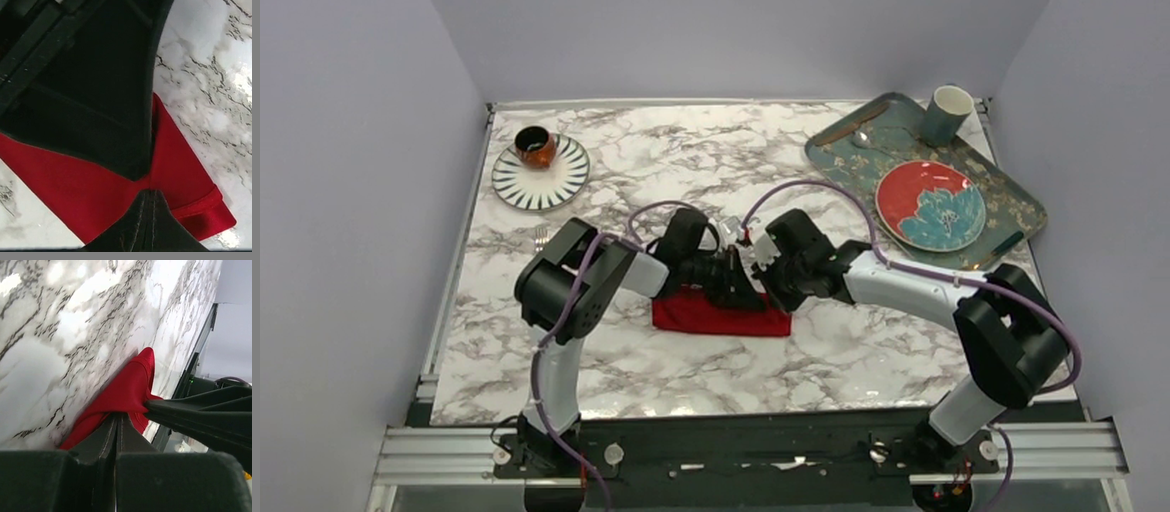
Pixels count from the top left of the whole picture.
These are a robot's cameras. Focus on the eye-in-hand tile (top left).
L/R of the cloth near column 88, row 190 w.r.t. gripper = Left
